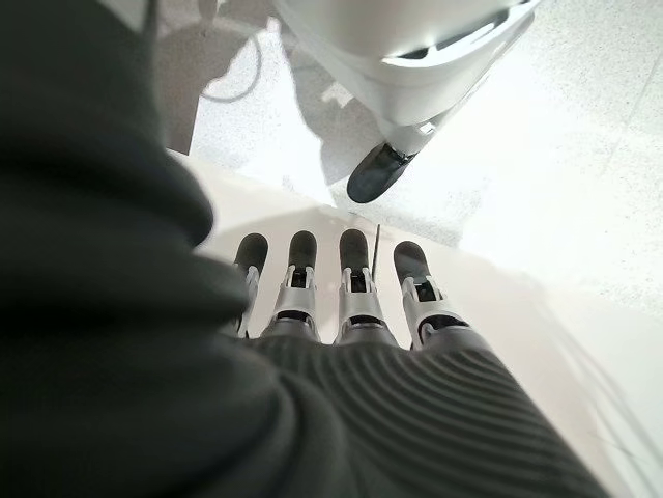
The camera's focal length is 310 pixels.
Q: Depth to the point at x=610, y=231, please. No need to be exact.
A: 49 cm.
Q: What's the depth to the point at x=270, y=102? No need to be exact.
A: 53 cm.
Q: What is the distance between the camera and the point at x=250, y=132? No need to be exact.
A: 56 cm.
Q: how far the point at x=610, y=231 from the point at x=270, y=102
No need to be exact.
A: 60 cm.
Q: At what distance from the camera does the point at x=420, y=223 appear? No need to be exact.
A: 56 cm.
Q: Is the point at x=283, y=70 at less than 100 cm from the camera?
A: Yes.
